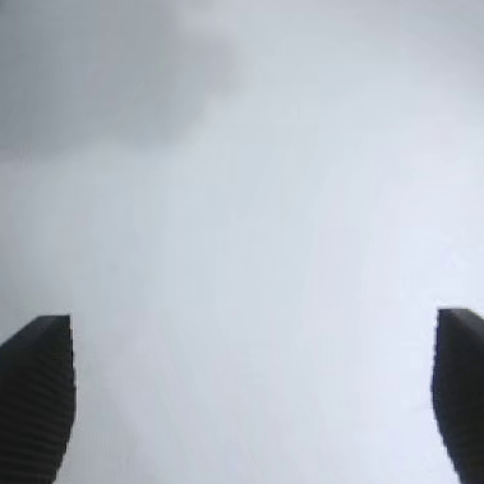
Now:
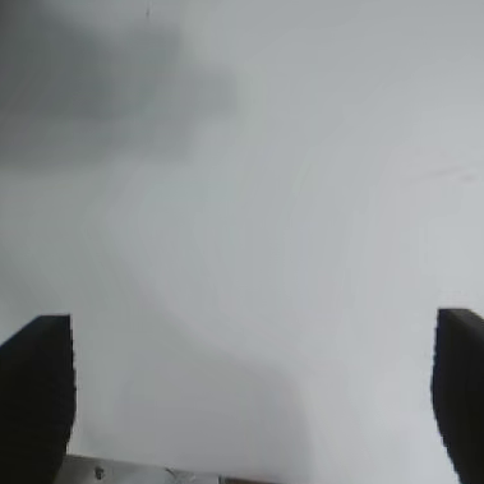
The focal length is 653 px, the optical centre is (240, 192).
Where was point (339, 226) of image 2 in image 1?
out of view
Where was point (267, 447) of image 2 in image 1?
out of view
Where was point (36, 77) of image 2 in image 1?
out of view
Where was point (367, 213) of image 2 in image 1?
out of view
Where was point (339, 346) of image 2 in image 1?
out of view
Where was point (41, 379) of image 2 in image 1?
on the gripper
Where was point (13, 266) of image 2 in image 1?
out of view
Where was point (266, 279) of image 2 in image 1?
out of view
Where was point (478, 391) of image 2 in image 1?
on the gripper
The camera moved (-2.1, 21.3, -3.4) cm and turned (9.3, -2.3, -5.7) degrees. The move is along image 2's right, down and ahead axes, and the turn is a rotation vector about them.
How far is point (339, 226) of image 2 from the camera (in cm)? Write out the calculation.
In image 1: out of view, so can't triangulate
Depth ≈ 33.6 cm
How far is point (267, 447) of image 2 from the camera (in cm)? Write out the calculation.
In image 1: out of view, so can't triangulate
Depth ≈ 34.1 cm
